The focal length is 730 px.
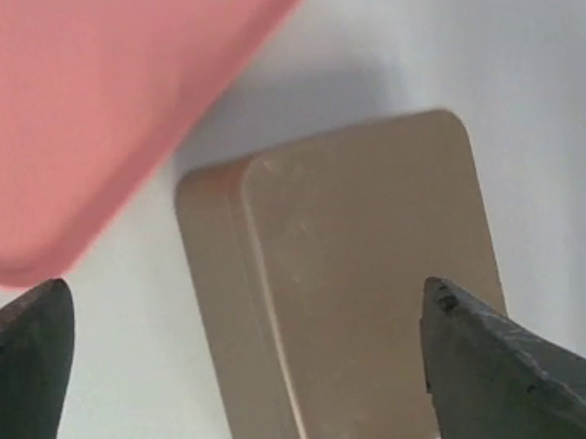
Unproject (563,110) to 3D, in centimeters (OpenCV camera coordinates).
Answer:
(24.2, -9.8, 66.5)

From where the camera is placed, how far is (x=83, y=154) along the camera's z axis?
0.363 meters

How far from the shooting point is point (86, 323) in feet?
1.175

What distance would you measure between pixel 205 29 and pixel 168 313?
0.164m

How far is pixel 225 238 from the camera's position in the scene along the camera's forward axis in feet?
1.206

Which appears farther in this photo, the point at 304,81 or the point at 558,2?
the point at 558,2

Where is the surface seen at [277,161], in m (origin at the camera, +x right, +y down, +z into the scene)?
(-0.008, -0.029, 0.366)

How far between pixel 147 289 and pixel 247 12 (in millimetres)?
179

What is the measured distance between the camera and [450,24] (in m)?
0.567

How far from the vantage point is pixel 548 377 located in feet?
0.310

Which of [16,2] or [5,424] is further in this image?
[16,2]

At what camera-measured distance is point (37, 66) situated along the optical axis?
0.350 metres

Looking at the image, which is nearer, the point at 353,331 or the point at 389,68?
the point at 353,331

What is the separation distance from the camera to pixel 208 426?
0.399 m

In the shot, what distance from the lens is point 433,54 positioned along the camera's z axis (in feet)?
1.806

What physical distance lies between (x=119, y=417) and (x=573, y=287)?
1.451 feet

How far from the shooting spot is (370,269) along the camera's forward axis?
0.400 metres

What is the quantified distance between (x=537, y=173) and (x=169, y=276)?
37.1 centimetres

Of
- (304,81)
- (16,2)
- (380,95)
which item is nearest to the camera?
(16,2)

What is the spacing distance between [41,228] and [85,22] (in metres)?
0.110

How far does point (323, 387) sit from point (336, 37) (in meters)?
0.237

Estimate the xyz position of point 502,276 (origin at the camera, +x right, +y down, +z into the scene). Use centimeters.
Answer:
(16.5, 4.5, 58.5)

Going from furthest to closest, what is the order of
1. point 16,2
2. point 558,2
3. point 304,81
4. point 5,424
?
1. point 558,2
2. point 304,81
3. point 16,2
4. point 5,424
